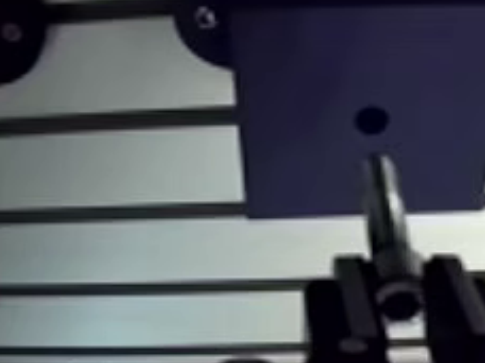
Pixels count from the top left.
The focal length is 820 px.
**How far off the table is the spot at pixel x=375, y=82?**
Its height is 7.0 centimetres.

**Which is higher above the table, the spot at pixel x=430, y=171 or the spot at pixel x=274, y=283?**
It's the spot at pixel x=430, y=171.

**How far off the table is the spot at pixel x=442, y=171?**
It's 7.0 centimetres up.

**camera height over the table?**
It's 24.9 centimetres up.

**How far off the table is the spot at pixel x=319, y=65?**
Its height is 7.0 centimetres.

